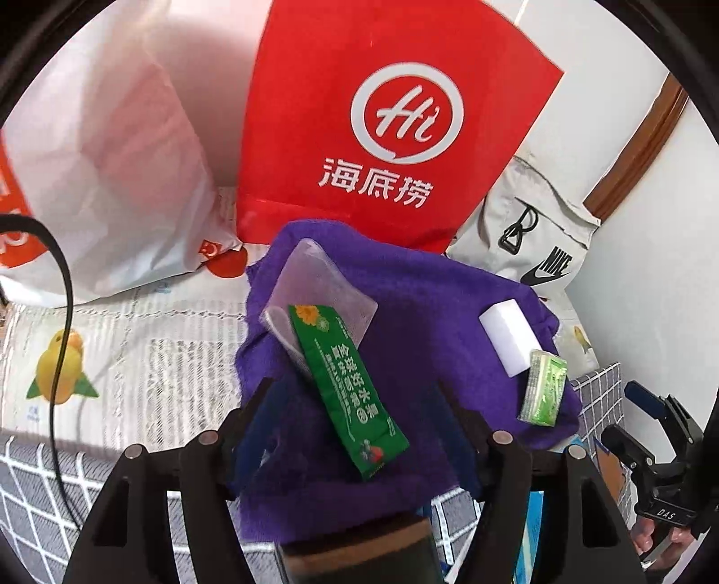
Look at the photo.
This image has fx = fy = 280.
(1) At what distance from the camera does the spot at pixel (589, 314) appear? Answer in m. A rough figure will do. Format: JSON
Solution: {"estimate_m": 0.52}
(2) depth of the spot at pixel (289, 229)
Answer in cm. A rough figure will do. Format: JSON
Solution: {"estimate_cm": 22}
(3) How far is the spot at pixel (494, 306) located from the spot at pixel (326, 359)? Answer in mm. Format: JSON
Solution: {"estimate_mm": 202}
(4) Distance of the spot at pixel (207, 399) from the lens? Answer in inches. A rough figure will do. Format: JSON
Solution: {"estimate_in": 6}
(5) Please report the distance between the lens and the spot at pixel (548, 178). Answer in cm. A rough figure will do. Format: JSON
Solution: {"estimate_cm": 25}
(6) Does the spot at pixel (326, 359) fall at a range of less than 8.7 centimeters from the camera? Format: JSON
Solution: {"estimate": false}
